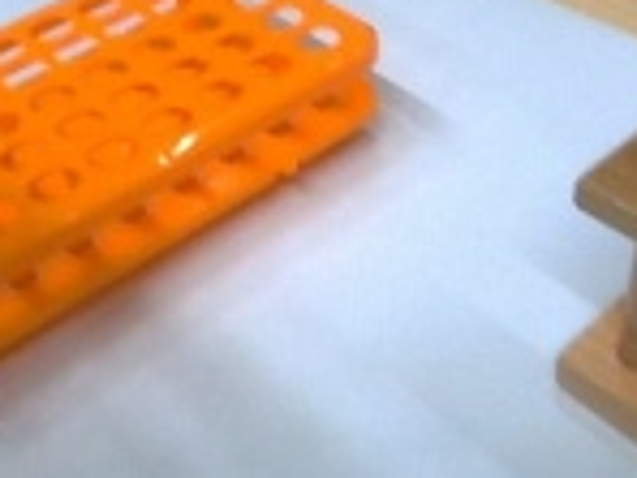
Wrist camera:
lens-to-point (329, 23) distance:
35.7 centimetres.
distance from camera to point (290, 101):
33.3 centimetres.
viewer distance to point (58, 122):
33.2 centimetres.
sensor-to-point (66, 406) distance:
30.5 centimetres.
